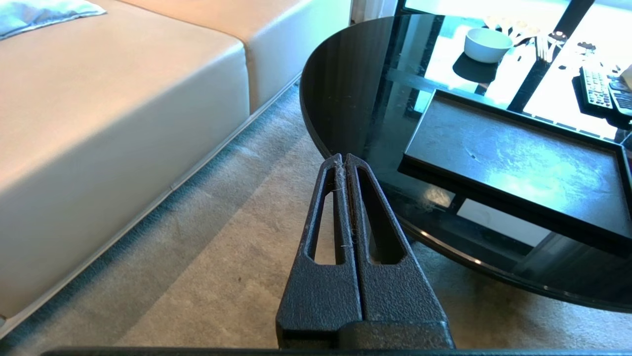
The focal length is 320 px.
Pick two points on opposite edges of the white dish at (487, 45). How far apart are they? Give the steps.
Real size ≈ 10.3 cm
Edge pixels: (466, 39), (506, 51)
Size in pixels = √((506 − 466)² + (51 − 39)²) = 42 px
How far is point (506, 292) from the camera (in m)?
0.879
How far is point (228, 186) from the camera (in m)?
1.102
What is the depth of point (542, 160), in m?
0.572
